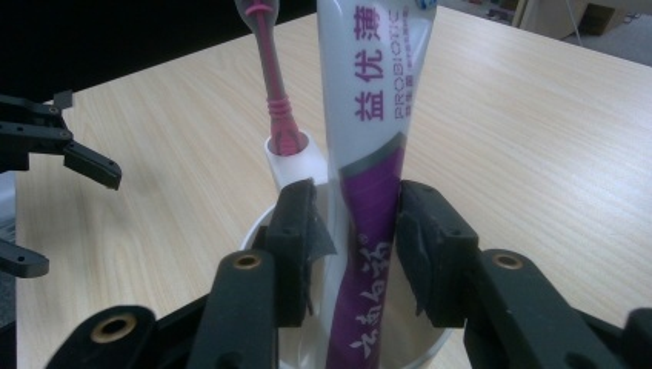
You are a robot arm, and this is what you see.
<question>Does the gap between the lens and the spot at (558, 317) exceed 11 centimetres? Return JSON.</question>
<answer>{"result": false}</answer>
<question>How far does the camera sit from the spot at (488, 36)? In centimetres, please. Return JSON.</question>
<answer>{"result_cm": 43.8}</answer>
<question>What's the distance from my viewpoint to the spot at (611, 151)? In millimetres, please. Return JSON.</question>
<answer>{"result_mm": 275}</answer>
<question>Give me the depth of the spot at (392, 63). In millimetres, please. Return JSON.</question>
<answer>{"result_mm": 81}</answer>
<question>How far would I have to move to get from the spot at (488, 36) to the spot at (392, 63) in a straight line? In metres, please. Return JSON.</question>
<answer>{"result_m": 0.441}</answer>
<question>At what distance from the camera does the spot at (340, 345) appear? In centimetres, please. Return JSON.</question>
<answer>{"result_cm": 9.6}</answer>
